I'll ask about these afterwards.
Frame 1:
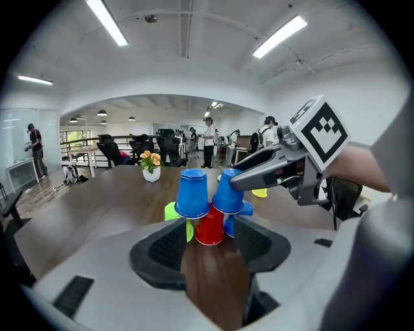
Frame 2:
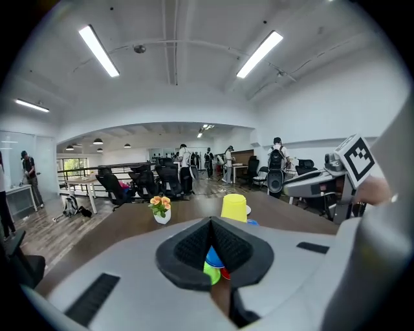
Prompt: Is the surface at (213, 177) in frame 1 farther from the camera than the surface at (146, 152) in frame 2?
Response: No

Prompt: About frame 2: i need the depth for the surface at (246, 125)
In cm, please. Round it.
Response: 291 cm

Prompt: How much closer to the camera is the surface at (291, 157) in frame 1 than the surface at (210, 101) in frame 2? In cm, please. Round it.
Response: 247 cm

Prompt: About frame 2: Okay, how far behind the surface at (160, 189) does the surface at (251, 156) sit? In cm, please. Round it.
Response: 139 cm

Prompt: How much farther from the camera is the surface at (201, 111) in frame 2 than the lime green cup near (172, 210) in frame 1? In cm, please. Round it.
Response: 238 cm

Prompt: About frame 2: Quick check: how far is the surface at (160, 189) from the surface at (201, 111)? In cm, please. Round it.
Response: 233 cm

